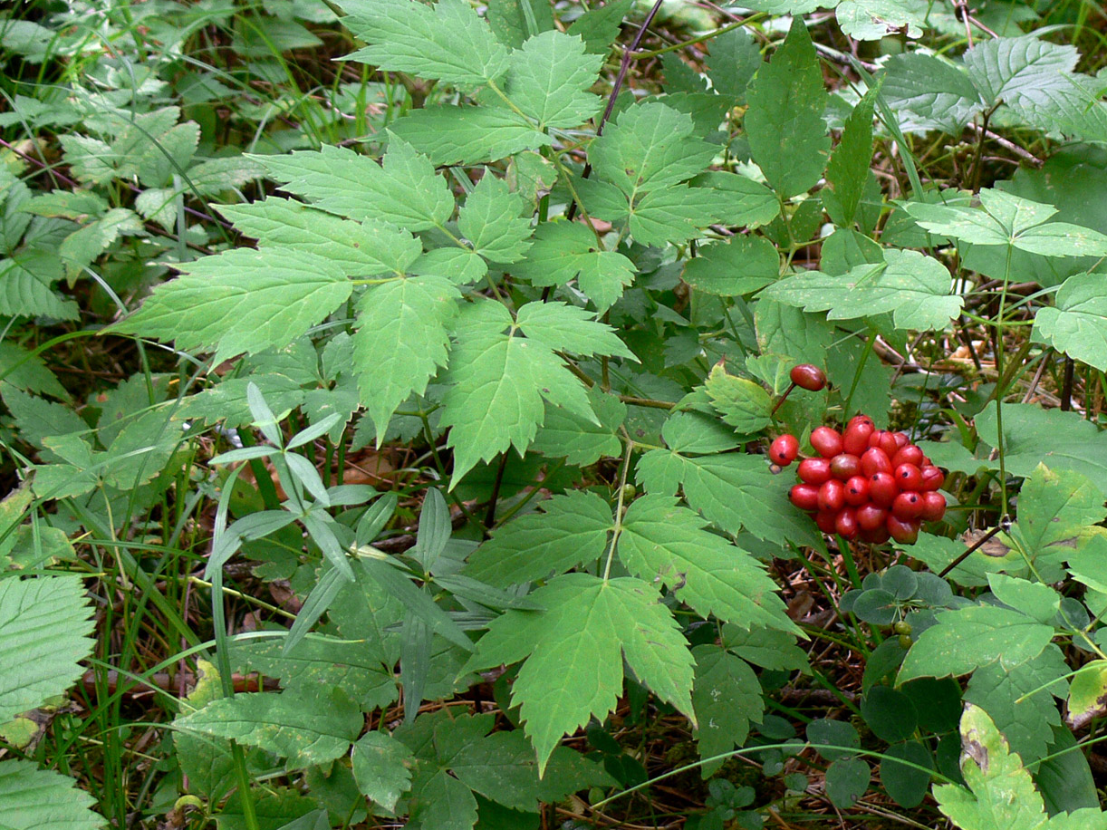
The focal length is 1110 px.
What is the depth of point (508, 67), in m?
0.416
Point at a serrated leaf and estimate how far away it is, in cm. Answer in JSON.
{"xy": [241, 300], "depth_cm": 33.3}
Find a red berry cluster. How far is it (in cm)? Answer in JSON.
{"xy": [864, 481], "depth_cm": 35.5}
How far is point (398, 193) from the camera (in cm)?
37.5
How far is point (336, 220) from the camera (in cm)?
36.3
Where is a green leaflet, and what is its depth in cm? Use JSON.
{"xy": [587, 654], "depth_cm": 31.5}
